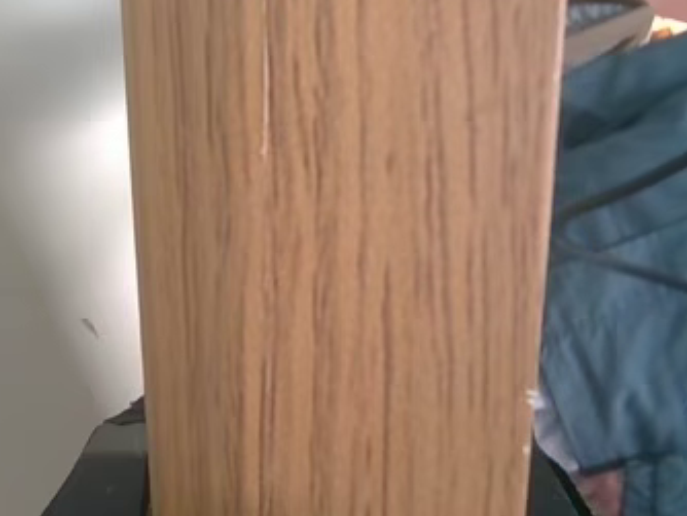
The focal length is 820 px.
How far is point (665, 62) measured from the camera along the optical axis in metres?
0.86

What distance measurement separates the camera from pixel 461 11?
58 millimetres

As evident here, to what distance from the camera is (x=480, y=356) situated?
0.06 meters

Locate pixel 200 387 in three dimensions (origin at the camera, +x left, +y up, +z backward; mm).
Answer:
(10, -9, -56)

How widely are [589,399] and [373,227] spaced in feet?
2.58

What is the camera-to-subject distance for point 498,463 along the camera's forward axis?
0.06 metres

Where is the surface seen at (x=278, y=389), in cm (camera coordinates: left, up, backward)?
(0.4, -0.9, -5.5)

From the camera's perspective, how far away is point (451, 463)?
0.06 meters

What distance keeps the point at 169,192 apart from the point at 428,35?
0.067 ft

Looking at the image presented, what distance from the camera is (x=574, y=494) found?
73mm

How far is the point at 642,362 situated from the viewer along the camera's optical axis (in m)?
0.79

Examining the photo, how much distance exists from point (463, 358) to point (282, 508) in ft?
0.05

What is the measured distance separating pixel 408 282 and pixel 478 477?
15 mm

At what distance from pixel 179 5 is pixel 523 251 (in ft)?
0.10

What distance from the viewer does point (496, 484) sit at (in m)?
0.06

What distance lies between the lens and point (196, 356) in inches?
2.22

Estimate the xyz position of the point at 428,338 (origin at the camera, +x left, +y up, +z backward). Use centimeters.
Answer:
(-0.6, -0.6, -5.8)
